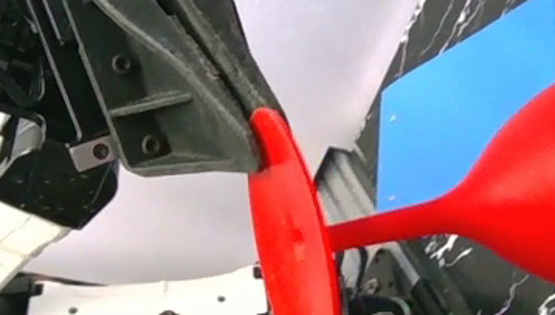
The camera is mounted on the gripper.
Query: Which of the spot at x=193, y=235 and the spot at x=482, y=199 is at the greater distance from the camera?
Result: the spot at x=193, y=235
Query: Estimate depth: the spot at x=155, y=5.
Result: 0.22 m
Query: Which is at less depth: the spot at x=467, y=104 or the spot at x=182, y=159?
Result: the spot at x=182, y=159
